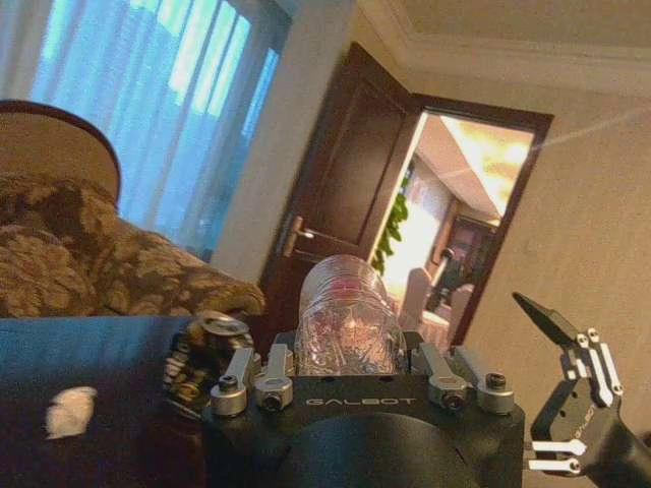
(1) How much distance separates the camera from pixel (279, 292), in m?
Solution: The distance from the camera to pixel (279, 292) is 2.34 m.
(2) Checking: how far is pixel (611, 177) from the small dark can seen at (202, 357), in m?
Solution: Going straight from pixel (611, 177) to the small dark can seen at (202, 357) covers 2.50 m.
(3) please estimate depth for pixel (601, 76)
In m, please.
Solution: The camera is separated from pixel (601, 76) by 2.24 m.
(4) Is it the small dark can seen at (202, 357) or pixel (436, 99) that's closer to the camera?
Solution: Between the small dark can seen at (202, 357) and pixel (436, 99), the one that comes first in depth is the small dark can seen at (202, 357).
(5) Which has the larger distance to the camera, pixel (611, 177) or pixel (468, 150)?
Solution: Comparing how far pixel (611, 177) and pixel (468, 150) are from the camera, the farther is pixel (468, 150).
